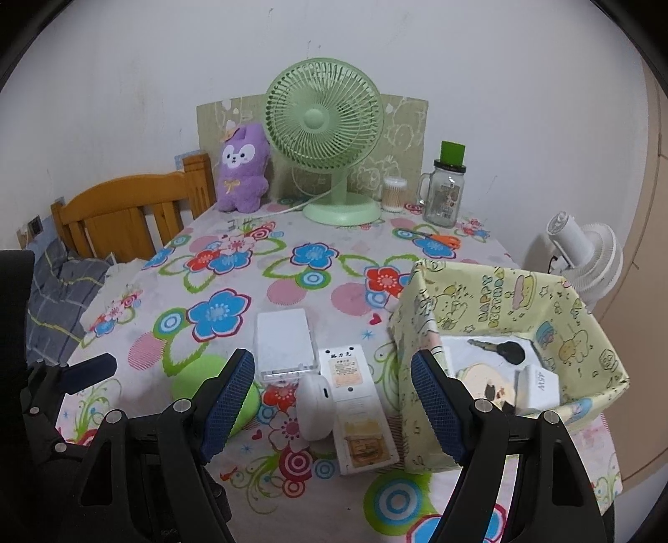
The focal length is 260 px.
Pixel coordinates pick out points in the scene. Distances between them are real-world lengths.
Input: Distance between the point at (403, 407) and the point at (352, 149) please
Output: Just about 15.2 inches.
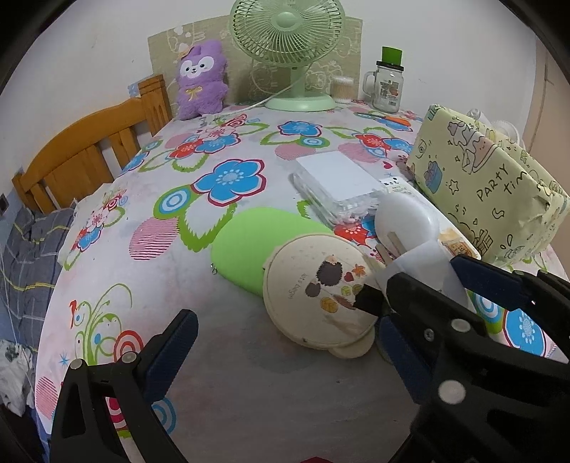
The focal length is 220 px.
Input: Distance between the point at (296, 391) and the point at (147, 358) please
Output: Just about 3.1 inches.
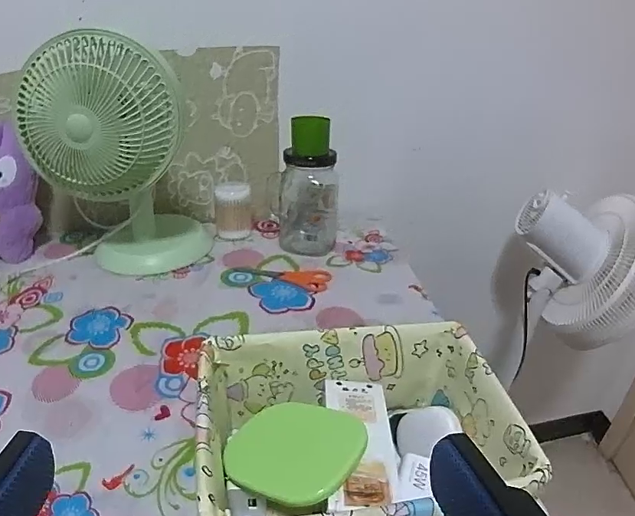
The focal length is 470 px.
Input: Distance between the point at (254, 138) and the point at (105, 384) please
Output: Just about 18.1 inches.
